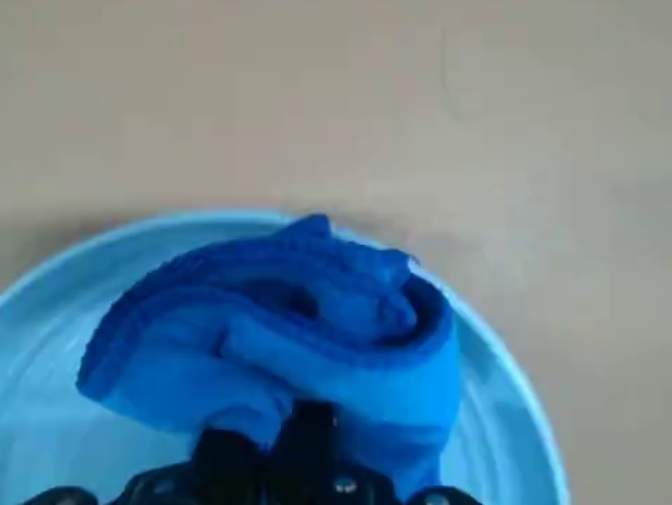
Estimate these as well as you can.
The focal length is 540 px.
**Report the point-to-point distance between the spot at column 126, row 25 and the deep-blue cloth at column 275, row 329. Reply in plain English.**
The vector from the spot at column 126, row 25 to the deep-blue cloth at column 275, row 329 has a length of 116 millimetres.

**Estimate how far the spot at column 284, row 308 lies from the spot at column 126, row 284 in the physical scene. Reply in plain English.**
The spot at column 284, row 308 lies at a distance from the spot at column 126, row 284 of about 57 millimetres.

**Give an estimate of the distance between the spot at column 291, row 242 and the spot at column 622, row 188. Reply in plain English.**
The straight-line distance between the spot at column 291, row 242 and the spot at column 622, row 188 is 118 millimetres.

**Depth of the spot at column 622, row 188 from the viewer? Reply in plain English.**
The depth at the spot at column 622, row 188 is 188 millimetres.

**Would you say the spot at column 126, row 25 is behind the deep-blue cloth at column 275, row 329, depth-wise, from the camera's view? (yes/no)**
Yes

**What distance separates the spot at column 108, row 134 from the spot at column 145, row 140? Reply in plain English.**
A string stretched from the spot at column 108, row 134 to the spot at column 145, row 140 would measure 13 millimetres.

